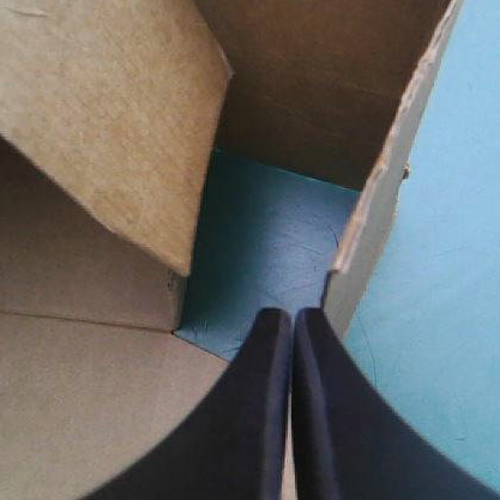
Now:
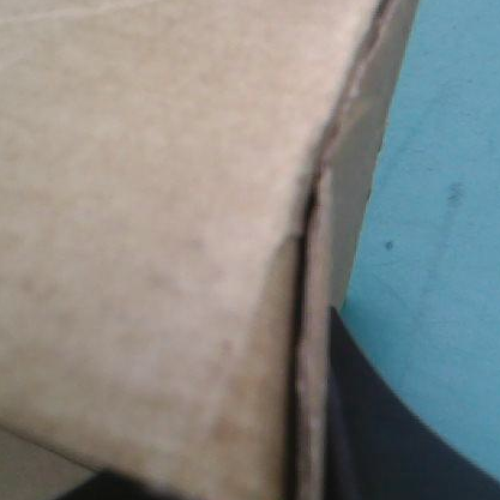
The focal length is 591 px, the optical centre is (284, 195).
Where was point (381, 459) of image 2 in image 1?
on the gripper
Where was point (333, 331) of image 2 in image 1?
on the gripper
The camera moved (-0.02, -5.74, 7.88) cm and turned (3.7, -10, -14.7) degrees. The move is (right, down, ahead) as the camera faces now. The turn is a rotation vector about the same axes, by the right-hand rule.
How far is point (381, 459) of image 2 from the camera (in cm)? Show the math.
In image 1: it moves with the camera, so can't triangulate
Depth ≈ 7.0 cm
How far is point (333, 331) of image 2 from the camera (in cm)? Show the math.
In image 1: it moves with the camera, so can't triangulate
Depth ≈ 10.7 cm
